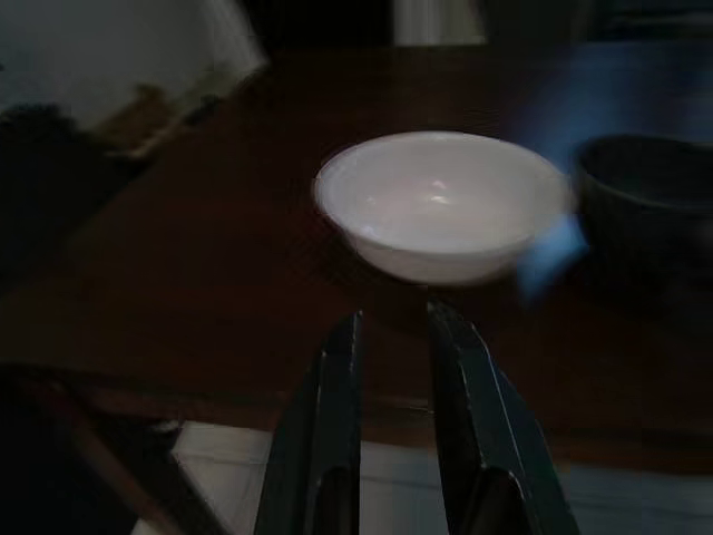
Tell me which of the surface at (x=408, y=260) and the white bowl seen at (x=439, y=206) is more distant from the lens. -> white bowl seen at (x=439, y=206)
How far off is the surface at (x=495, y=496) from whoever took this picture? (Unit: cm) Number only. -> 6.4
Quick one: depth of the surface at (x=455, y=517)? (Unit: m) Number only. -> 0.073
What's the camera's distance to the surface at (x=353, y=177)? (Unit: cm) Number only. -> 29.5
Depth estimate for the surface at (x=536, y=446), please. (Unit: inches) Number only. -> 2.6
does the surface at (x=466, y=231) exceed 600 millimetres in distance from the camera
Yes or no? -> No
